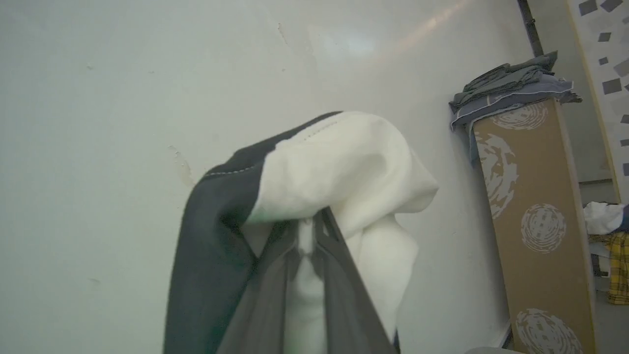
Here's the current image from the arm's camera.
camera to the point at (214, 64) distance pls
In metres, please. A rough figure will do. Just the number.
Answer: 0.46
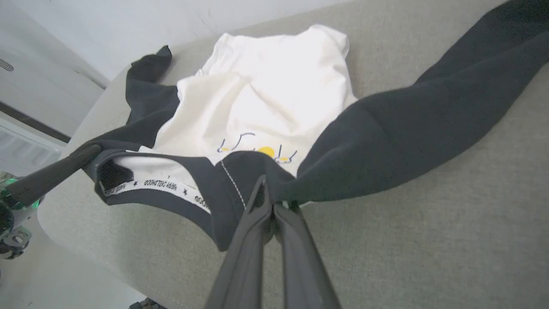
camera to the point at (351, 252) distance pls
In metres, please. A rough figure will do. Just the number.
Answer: 0.17
